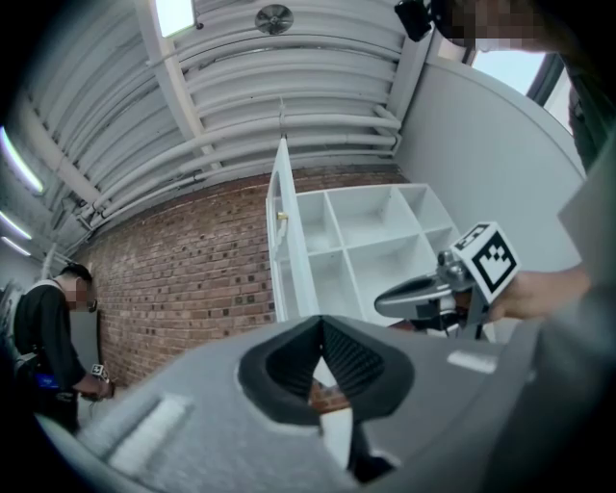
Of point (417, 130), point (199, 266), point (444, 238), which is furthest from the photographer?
point (417, 130)

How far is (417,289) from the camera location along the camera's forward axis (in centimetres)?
20.1

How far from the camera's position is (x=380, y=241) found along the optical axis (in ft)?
1.989

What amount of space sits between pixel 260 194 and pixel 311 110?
94.3 cm

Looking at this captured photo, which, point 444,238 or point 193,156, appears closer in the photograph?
point 444,238

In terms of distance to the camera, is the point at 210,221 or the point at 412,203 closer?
the point at 412,203

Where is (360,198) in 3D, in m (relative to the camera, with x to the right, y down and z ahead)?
(0.290, -0.276, 0.818)

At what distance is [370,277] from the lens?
2.529ft

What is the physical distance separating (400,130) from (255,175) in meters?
1.574

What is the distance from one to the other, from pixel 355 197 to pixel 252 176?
994mm

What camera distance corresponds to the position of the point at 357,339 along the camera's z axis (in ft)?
0.229

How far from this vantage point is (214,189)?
1193 millimetres

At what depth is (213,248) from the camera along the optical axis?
0.930 metres

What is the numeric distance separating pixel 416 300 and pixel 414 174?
1581 mm

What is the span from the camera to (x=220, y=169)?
3.542 ft

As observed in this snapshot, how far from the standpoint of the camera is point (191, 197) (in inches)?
45.80

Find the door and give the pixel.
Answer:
(282, 241)

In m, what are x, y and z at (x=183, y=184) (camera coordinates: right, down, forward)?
(-1.216, -0.578, 1.051)
